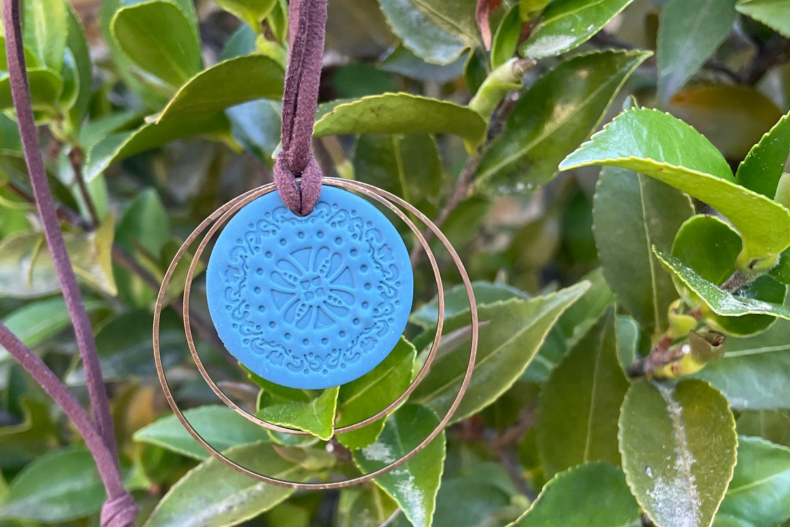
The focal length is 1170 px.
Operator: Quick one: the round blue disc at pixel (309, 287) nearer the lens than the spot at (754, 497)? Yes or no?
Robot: Yes.
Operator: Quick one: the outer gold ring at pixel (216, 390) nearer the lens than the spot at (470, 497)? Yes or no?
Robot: Yes.
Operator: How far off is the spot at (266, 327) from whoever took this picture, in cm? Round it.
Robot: It's about 19 centimetres away.
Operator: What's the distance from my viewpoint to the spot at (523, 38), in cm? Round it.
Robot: 21 centimetres, roughly.
